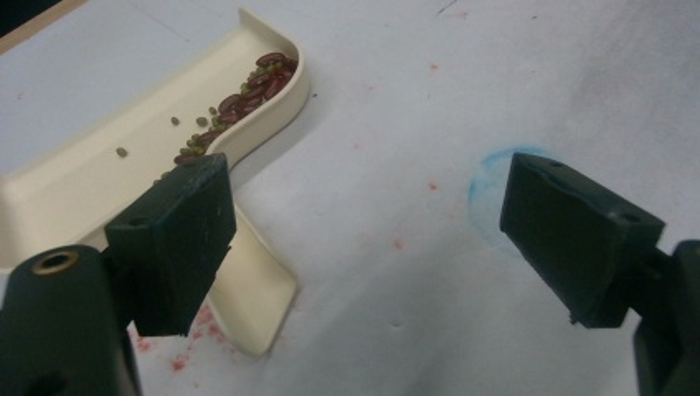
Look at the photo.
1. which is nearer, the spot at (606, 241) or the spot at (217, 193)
spot at (606, 241)
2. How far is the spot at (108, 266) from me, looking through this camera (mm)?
67
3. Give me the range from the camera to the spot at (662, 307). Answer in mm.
61
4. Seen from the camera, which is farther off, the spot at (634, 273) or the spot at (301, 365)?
spot at (301, 365)
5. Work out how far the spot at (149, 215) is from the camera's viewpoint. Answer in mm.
70
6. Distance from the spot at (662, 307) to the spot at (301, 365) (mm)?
102
